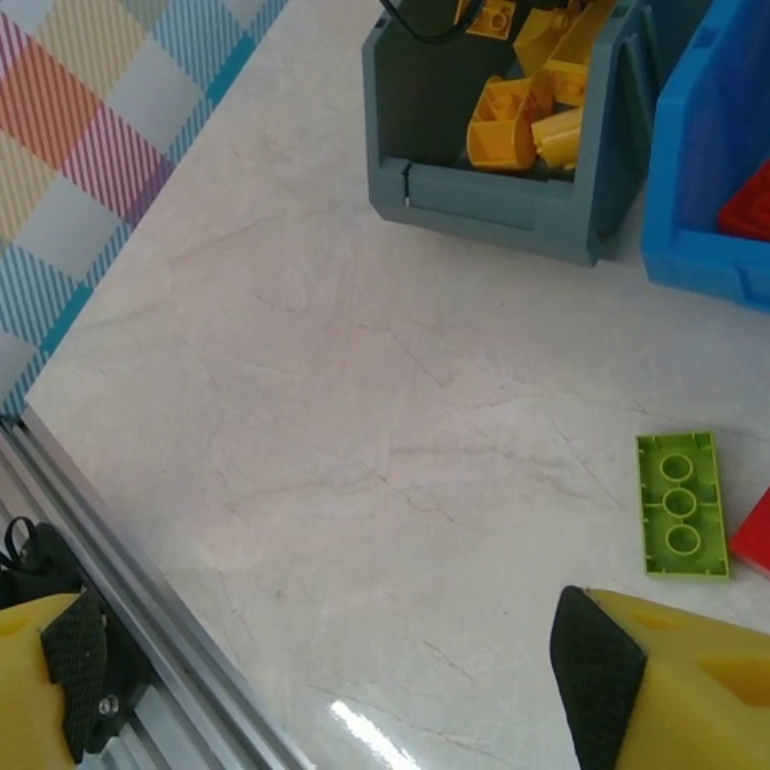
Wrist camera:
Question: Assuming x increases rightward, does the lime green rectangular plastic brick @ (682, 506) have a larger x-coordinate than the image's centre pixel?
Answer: yes

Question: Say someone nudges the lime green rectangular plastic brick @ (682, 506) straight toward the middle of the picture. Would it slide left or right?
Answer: left

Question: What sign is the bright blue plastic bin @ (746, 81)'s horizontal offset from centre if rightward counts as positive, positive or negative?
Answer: positive

